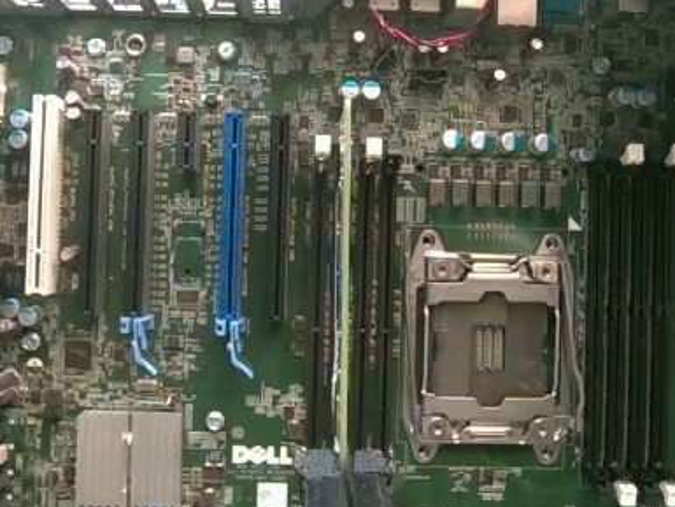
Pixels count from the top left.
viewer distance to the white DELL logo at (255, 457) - 31 cm.
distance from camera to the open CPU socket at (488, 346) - 31 cm.
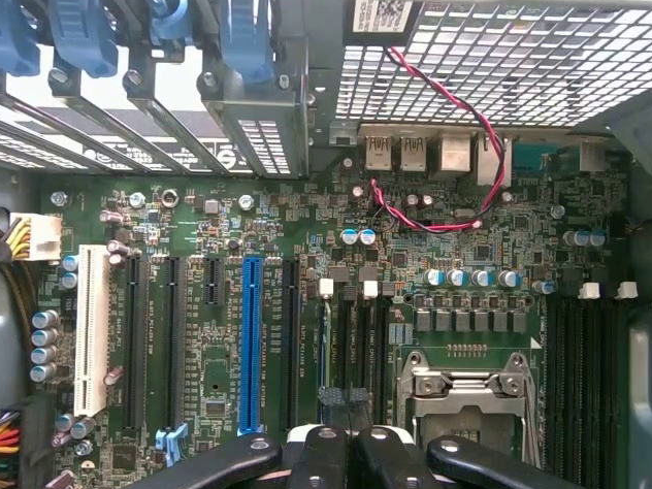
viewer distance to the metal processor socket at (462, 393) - 21 cm.
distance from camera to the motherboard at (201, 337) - 22 cm.
